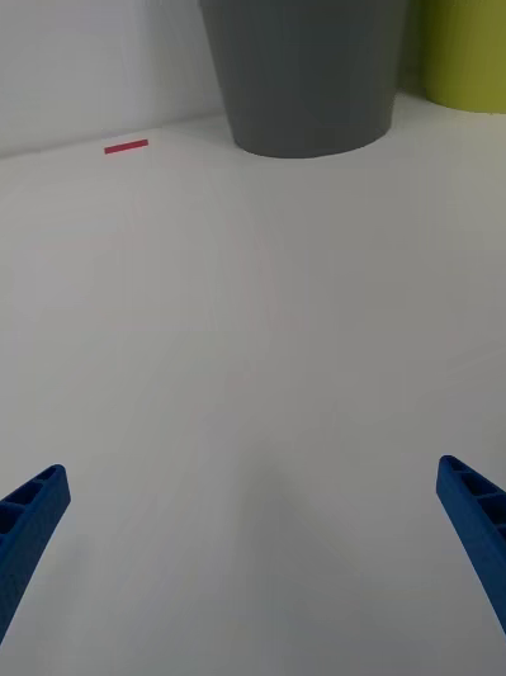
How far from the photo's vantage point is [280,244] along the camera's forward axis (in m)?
0.329

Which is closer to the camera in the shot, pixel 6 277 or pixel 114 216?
pixel 6 277

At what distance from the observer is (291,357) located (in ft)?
0.809

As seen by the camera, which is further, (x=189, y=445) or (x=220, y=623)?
(x=189, y=445)

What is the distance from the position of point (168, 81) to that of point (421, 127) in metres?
0.266

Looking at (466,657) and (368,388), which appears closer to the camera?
(466,657)

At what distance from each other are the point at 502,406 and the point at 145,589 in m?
0.157

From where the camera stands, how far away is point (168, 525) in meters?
0.186

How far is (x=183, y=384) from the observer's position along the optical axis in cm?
24.1

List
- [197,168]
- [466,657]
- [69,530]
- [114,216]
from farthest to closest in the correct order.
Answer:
[197,168], [114,216], [69,530], [466,657]

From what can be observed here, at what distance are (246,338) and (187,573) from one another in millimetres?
123

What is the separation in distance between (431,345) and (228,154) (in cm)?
30.9

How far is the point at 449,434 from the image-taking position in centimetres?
20.0

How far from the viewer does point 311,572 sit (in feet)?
0.545

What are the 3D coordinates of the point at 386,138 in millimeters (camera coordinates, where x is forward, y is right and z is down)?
(445, 120, -180)

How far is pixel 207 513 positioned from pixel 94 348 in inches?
4.90

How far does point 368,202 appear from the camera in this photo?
0.360 m

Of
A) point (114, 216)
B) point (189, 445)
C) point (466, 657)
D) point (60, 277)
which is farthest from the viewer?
point (114, 216)

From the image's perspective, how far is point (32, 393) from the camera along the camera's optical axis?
0.250 m

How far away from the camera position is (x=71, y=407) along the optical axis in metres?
0.239

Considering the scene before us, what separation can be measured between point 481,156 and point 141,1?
1.135ft

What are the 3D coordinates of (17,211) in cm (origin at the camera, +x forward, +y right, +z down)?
(42.6, -20.2, -10.9)

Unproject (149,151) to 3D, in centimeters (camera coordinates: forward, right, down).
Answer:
(49.9, -10.5, -18.8)
